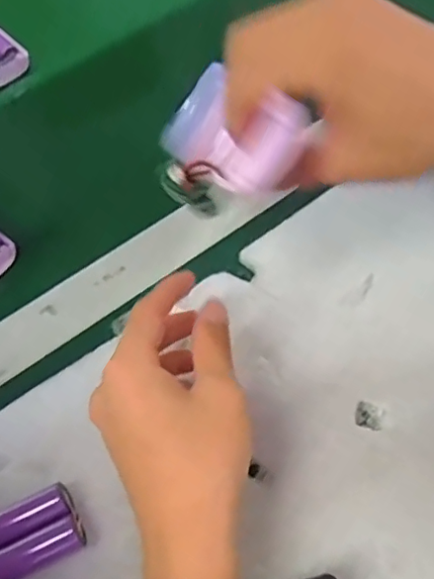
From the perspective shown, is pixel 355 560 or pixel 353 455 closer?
pixel 355 560

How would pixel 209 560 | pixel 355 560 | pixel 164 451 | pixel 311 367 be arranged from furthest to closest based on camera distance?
pixel 311 367
pixel 355 560
pixel 164 451
pixel 209 560

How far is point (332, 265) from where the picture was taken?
0.38 meters

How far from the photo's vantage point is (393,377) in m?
0.33

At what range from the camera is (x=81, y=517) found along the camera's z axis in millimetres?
283

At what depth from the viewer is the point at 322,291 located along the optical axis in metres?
0.37

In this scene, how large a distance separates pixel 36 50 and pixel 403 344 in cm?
71.1

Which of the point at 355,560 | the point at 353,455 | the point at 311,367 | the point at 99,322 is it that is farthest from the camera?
the point at 99,322

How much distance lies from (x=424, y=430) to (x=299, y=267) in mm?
129

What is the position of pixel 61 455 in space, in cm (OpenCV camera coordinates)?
(-8.6, 9.1, 30.3)

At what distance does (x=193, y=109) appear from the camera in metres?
0.36

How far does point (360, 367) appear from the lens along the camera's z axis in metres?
0.33

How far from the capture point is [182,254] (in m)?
0.39

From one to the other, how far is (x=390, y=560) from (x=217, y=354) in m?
0.13

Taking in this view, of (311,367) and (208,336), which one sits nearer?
(208,336)

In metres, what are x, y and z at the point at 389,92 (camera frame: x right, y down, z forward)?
(0.068, -0.075, 0.246)

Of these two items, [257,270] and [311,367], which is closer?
[311,367]

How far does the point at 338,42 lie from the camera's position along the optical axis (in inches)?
9.55

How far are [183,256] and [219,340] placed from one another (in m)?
0.13

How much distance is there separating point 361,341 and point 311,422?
61 millimetres

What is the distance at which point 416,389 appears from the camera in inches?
12.82

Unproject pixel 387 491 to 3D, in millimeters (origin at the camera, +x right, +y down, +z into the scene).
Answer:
(90, 107, 287)

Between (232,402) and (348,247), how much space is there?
6.58 inches
